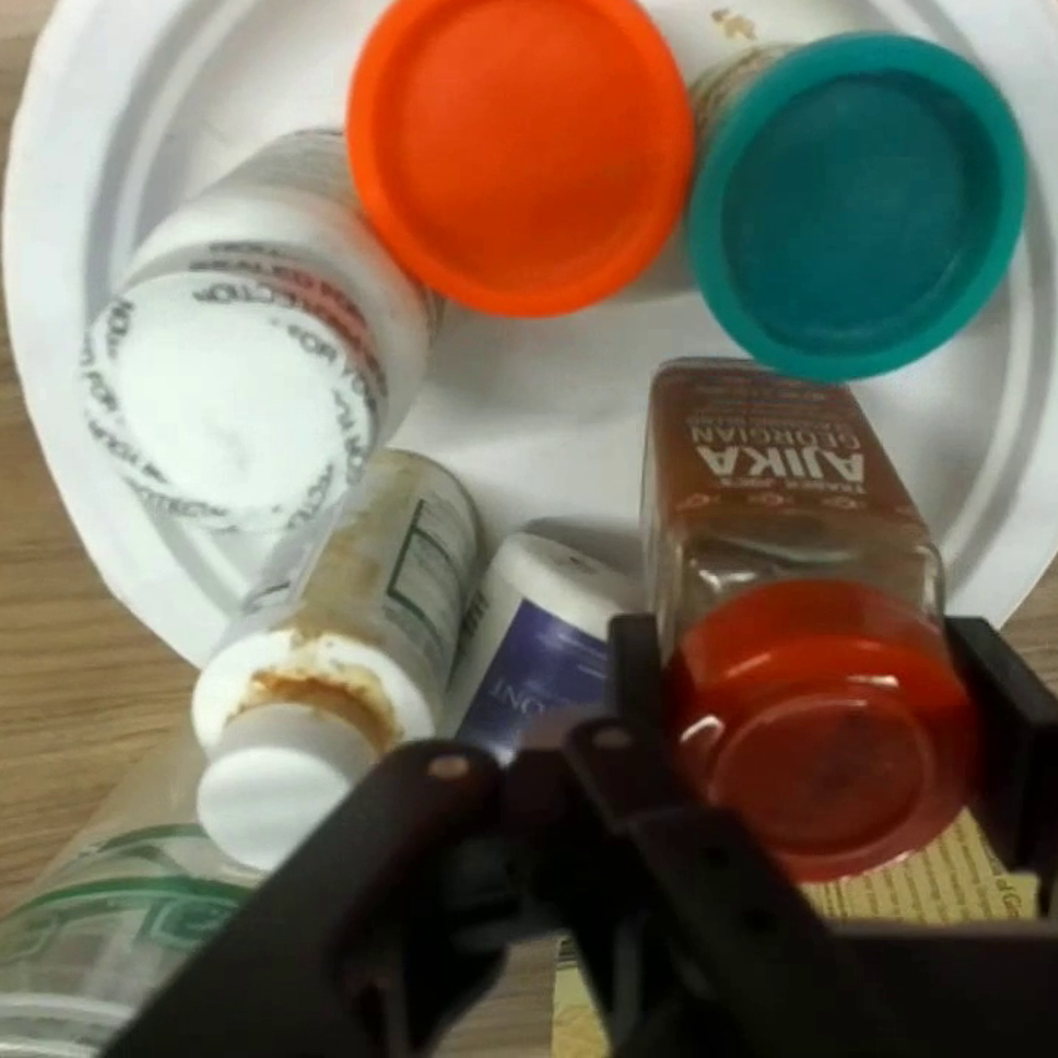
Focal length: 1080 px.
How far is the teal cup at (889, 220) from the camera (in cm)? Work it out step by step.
Physical size ≈ 4.9 cm
Edges: (711, 148), (1007, 268)
Apparent size = √((1007 - 711)² + (268 - 148)²) = 319 px
Distance = focal length × physical size / apparent size = 1080 × 4.9 / 319 = 16.6 cm
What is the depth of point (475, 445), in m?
0.241
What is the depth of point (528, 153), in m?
0.158
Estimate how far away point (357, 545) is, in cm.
19.9
